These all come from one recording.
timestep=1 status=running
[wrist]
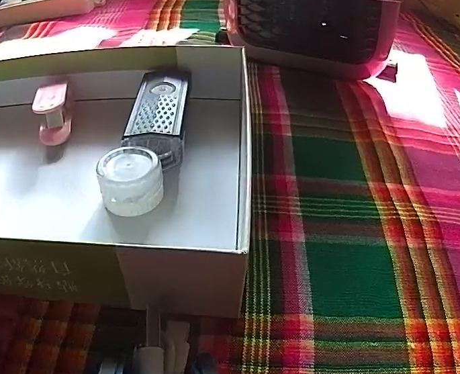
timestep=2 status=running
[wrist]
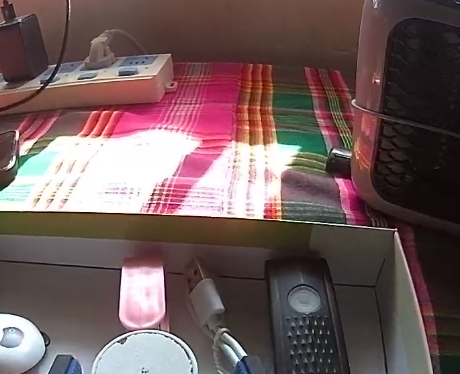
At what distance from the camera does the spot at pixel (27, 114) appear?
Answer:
About 374 mm.
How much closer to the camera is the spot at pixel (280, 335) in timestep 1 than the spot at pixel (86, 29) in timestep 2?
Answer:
368 mm.
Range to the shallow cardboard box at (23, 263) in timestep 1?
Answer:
About 121 mm.
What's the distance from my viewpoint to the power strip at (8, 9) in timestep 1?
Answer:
About 390 mm.
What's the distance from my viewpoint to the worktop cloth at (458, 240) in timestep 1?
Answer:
About 173 mm.
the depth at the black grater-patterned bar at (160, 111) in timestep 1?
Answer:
About 192 mm.
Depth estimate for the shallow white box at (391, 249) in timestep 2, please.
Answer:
About 166 mm.
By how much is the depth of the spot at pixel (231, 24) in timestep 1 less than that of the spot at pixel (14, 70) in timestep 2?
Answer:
100 mm.
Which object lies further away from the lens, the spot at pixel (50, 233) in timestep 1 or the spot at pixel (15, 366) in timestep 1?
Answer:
The spot at pixel (50, 233) in timestep 1.
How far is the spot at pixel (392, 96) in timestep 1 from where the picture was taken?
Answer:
About 273 mm.
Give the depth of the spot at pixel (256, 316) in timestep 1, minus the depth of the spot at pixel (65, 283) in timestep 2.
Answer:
-45 mm.
